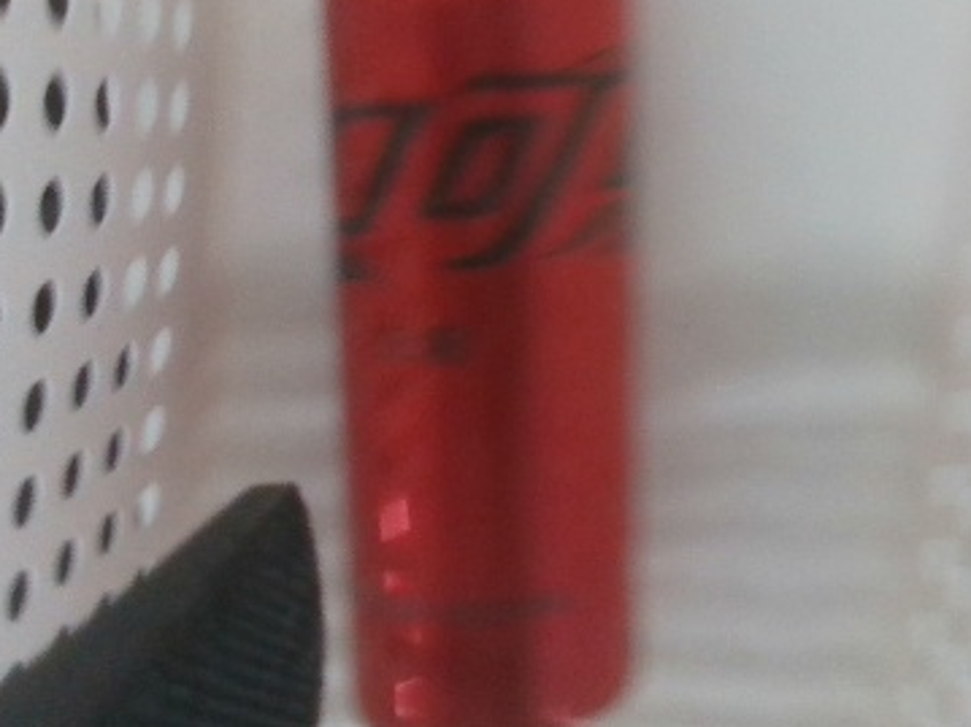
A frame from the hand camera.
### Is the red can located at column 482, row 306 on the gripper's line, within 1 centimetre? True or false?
False

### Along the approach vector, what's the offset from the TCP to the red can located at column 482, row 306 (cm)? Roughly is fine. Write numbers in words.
Eight centimetres

